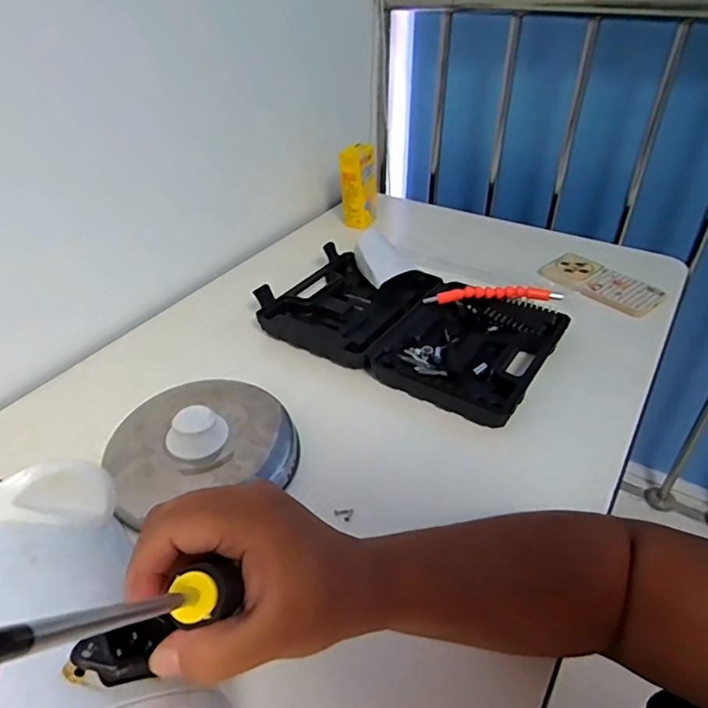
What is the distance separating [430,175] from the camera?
1.15 meters

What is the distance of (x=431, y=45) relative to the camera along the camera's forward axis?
3.332 ft

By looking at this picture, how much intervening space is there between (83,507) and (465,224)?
0.85 meters

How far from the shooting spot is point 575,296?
0.72 meters

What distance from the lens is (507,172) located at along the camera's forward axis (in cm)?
108.6

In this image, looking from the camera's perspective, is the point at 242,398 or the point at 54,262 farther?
the point at 54,262

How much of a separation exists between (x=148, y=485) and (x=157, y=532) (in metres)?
0.28

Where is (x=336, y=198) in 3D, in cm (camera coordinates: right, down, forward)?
(-3.5, -30.7, 106.4)

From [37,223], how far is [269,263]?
396 mm

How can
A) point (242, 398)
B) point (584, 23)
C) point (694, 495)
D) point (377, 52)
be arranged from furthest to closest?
point (694, 495) > point (377, 52) > point (584, 23) > point (242, 398)

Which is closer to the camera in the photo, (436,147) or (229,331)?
(229,331)

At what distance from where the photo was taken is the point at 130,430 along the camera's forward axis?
1.711ft

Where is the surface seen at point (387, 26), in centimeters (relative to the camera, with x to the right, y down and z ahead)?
(6.3, -60.8, 100.1)

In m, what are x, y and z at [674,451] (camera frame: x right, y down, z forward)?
(0.725, 0.222, 1.221)

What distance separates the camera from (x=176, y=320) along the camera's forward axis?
0.75 metres

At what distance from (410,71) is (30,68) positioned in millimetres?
685

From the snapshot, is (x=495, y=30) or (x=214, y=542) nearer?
(x=214, y=542)

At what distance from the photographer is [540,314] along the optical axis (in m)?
0.67

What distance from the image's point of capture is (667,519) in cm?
123.5

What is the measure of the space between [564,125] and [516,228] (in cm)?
19.9

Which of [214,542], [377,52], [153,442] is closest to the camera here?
[214,542]

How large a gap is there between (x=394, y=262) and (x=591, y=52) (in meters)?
0.52

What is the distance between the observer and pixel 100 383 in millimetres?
648
